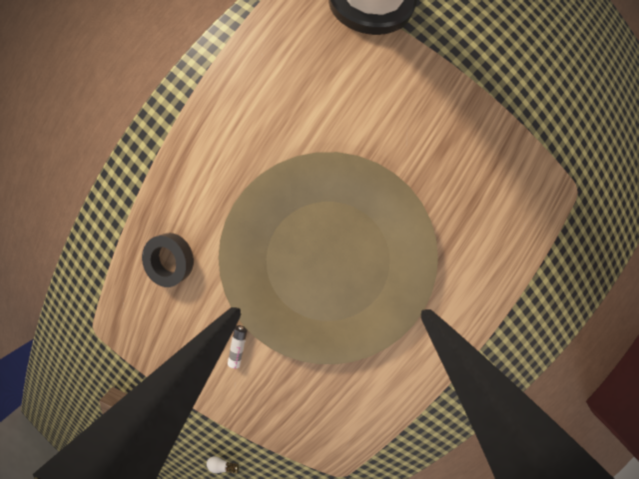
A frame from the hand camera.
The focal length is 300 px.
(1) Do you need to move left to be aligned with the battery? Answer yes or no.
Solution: Yes.
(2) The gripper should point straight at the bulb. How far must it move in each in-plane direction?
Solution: 0.154 m left and 0.331 m down, then it's aligned.
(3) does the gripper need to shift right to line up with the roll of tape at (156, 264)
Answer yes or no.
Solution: No.
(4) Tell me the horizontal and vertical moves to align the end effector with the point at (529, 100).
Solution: Move 0.224 m right and 0.161 m up.
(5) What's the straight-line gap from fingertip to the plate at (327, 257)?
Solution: 0.159 m away.
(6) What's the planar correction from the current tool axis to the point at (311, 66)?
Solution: 0.020 m left and 0.172 m up to line up with the point at (311, 66).
